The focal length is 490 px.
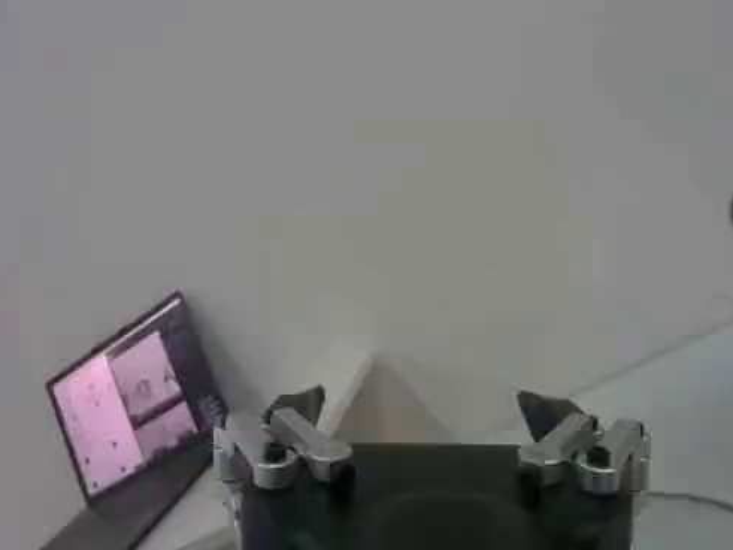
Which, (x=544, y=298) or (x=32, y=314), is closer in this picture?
(x=544, y=298)

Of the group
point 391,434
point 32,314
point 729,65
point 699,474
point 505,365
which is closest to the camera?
point 699,474

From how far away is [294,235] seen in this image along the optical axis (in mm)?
763

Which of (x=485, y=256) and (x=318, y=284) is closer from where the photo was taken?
(x=485, y=256)

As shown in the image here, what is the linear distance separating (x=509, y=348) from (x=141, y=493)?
593mm

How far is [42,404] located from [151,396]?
302mm

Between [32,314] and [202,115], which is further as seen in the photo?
[32,314]

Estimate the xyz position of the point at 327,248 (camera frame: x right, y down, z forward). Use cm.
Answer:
(-5.7, -4.0, 75.4)

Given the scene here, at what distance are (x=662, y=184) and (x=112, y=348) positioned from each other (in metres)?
0.908

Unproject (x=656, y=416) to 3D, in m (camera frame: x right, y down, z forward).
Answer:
(0.343, 0.167, 0.558)

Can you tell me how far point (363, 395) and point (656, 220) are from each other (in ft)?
1.642

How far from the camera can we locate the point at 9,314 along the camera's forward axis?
958 millimetres

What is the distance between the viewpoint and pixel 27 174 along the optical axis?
2.840 ft

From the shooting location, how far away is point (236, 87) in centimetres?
72.9

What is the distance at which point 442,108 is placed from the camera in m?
0.656

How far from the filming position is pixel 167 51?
2.438 feet

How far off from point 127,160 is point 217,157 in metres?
0.159

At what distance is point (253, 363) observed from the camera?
33.22 inches

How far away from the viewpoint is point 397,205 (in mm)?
708

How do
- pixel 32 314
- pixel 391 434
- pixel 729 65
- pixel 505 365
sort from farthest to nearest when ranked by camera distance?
1. pixel 32 314
2. pixel 391 434
3. pixel 505 365
4. pixel 729 65

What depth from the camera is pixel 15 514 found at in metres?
1.093

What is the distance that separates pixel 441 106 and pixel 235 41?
0.311 m

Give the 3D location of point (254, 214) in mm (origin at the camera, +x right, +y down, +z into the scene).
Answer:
(-171, -93, 772)
